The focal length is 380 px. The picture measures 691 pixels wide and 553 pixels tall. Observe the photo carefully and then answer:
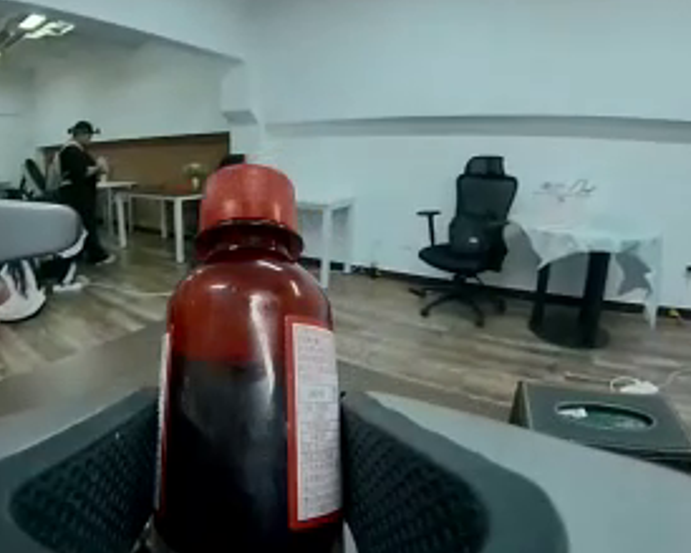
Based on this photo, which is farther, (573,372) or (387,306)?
(387,306)

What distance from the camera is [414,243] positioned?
3.688 metres

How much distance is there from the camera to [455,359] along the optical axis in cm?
244.4

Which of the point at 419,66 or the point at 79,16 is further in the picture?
the point at 419,66

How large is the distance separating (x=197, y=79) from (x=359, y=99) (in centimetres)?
216.0

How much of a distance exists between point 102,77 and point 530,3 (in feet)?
19.291

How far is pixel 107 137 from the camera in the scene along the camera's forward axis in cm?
499.7

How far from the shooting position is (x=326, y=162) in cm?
380.4

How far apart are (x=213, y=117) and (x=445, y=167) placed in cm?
273.8

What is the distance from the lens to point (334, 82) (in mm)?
3470

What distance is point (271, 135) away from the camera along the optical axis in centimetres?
395.0

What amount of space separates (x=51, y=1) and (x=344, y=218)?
124.64 inches

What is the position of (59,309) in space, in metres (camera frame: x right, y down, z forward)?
(-2.255, 0.348, 2.546)

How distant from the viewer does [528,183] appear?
3.139 m

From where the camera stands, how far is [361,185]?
146.70 inches

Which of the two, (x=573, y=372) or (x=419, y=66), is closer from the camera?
(x=573, y=372)

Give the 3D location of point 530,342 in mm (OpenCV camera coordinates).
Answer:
(1271, 464, 2651)

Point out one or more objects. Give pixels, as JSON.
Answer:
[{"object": "bottle", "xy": [248, 410]}]
